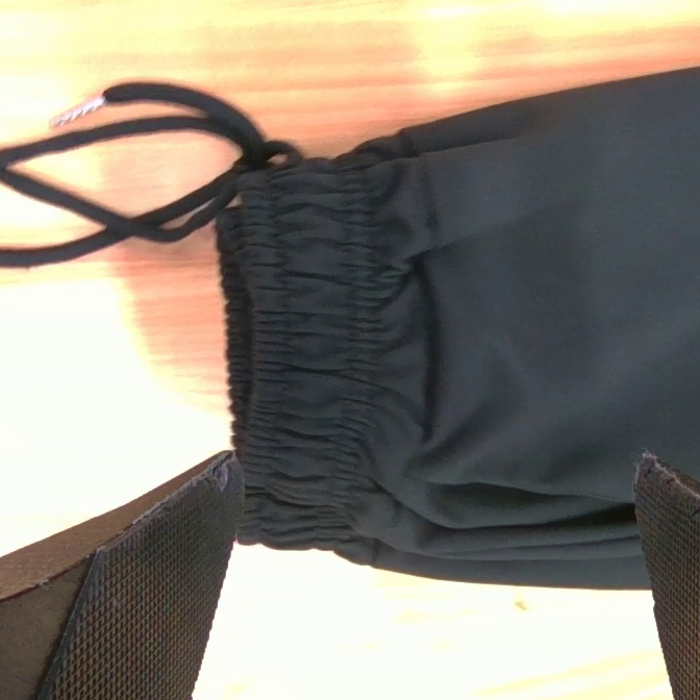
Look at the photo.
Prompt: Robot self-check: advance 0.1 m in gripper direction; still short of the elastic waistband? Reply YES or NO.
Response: NO

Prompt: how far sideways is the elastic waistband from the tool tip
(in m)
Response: left 0.046 m

